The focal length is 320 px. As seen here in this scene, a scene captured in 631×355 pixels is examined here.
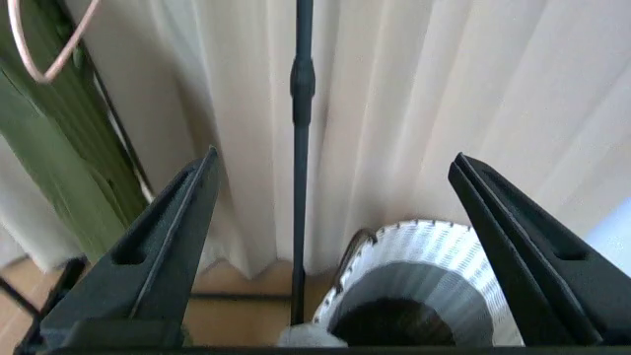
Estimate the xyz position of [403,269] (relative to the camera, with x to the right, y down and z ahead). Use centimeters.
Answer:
(22.0, 22.5, 78.8)

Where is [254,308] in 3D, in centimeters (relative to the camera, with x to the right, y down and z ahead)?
(-18.1, 39.3, 96.6)

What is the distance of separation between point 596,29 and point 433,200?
17.65 inches

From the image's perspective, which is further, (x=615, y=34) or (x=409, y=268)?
(x=409, y=268)

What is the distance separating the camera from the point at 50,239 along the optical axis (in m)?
0.891

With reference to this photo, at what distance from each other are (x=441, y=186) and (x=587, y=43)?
382mm

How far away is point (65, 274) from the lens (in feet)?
3.155

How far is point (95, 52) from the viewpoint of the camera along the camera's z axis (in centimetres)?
56.1

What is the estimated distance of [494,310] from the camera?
2.259ft

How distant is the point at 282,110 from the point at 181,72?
21.1cm

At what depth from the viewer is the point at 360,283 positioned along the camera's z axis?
0.753 m

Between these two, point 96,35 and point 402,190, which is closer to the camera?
point 96,35

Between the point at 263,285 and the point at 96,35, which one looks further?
the point at 263,285

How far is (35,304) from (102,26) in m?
0.868

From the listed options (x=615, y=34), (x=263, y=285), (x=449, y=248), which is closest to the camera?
(x=615, y=34)

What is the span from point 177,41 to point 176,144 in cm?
23.9

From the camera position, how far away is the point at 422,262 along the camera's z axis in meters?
0.770

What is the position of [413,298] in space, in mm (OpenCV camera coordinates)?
(267, 323, 859)

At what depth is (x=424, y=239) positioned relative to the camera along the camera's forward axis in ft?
2.348

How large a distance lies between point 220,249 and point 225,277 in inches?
3.49

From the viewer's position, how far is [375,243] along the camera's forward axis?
2.110 ft

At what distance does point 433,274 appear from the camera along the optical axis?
0.784 metres

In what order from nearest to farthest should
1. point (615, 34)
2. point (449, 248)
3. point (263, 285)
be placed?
point (615, 34) → point (449, 248) → point (263, 285)
